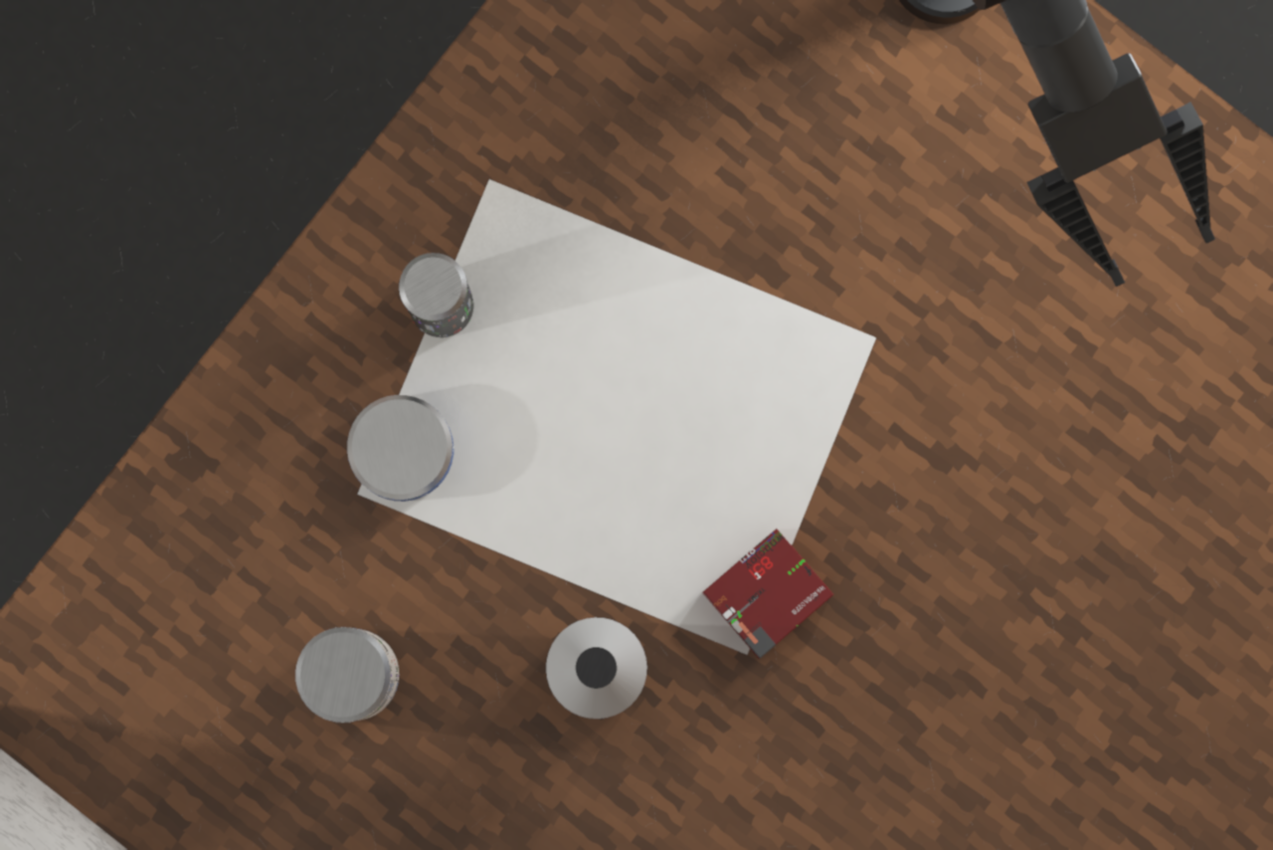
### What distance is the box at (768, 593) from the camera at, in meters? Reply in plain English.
The camera's distance to the box at (768, 593) comes out to 2.53 meters.

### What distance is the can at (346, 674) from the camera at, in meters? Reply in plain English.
The camera's distance to the can at (346, 674) comes out to 2.44 meters.

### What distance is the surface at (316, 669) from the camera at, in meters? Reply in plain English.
The camera's distance to the surface at (316, 669) comes out to 2.44 meters.

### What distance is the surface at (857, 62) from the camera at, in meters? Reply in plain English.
The camera's distance to the surface at (857, 62) comes out to 2.59 meters.

